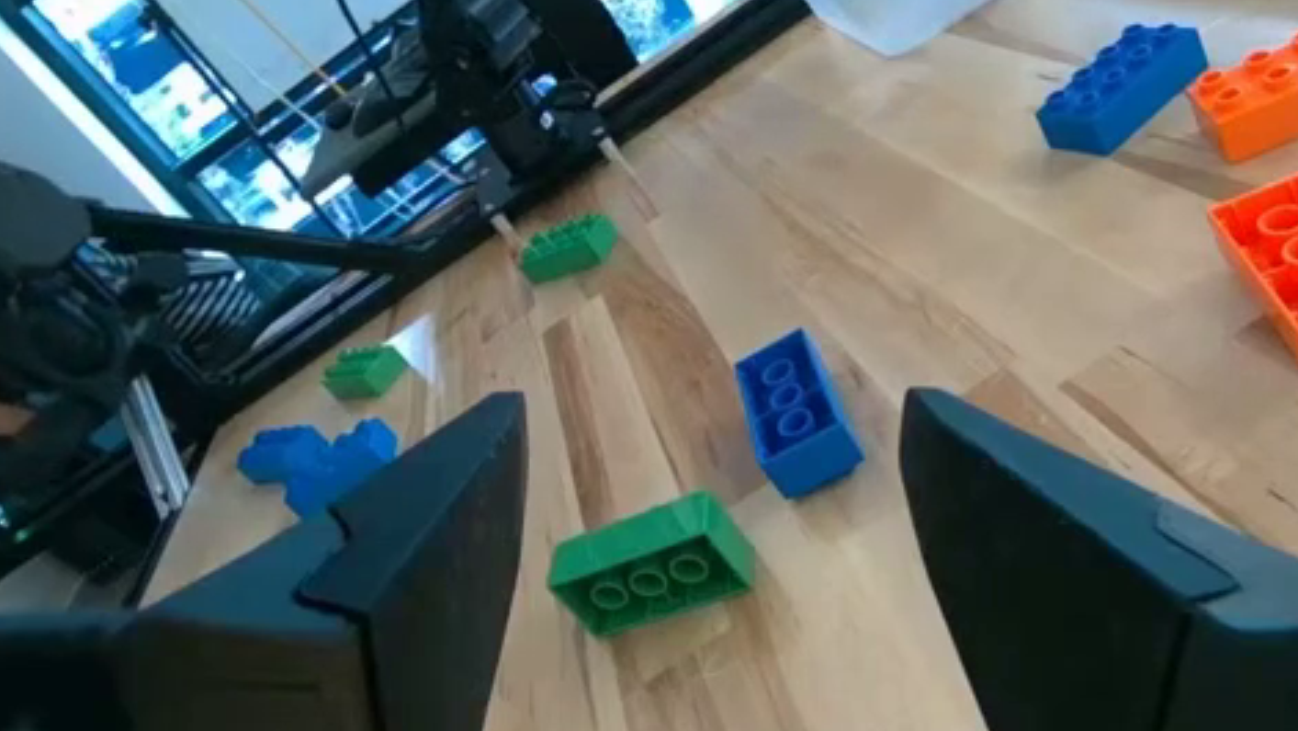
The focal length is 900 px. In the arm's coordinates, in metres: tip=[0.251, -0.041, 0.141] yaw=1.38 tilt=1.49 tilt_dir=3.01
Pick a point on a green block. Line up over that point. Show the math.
Green block: at (637, 572)
Going straight down, the gripper lands: below the picture
Gap right in the picture ≈ -0.094 m
Gap up in the picture ≈ 0.136 m
Picture right, in the arm's axes = (cos(yaw), sin(yaw)) = (cos(1.38), sin(1.38)) = (0.190, 0.982)
Picture up, in the arm's axes = (-sin(yaw), cos(yaw)) = (-0.982, 0.190)
Move = gap right * picture right + gap up * picture up = -0.094 * (0.190, 0.982) + 0.136 * (-0.982, 0.190) = (-0.151, -0.066) m
Target = tip + move = (0.251, -0.041) + (-0.151, -0.066) = (0.100, -0.107) m
Length of the move = sqrt((-0.151)^2 + (-0.066)^2) = 0.165 m
Lined up before moving (within 0.02 m)? 0.165 >= 0.02, so no
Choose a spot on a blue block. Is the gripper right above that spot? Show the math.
Blue block: at (1098, 108)
Going straight down, the gripper lands: below the picture
Gap right in the picture ≈ 0.131 m
Gap up in the picture ≈ 0.275 m
Picture right, in the arm's axes = (cos(yaw), sin(yaw)) = (cos(1.38), sin(1.38)) = (0.190, 0.982)
Picture up, in the arm's axes = (-sin(yaw), cos(yaw)) = (-0.982, 0.190)
Move = gap right * picture right + gap up * picture up = 0.131 * (0.190, 0.982) + 0.275 * (-0.982, 0.190) = (-0.245, 0.181) m
Target = tip + move = (0.251, -0.041) + (-0.245, 0.181) = (0.006, 0.140) m
Length of the move = sqrt((-0.245)^2 + 0.181^2) = 0.305 m
Lined up (within 0.02 m)? 0.305 >= 0.02, so no
